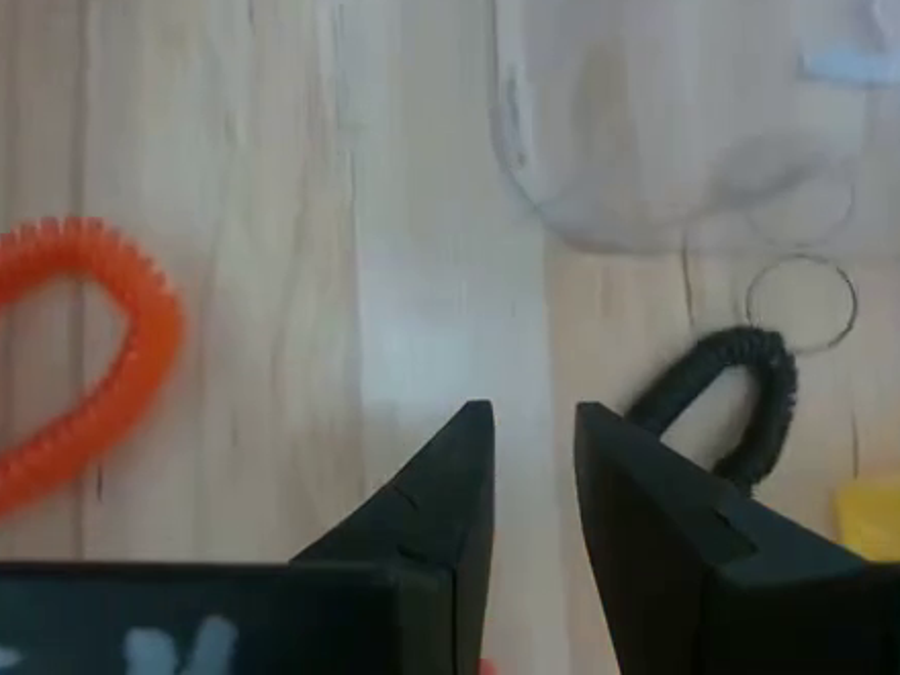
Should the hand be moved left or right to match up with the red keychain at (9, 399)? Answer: Left, as far as I can tell.
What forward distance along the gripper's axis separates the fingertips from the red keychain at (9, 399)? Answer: Estimated 0.013 metres.
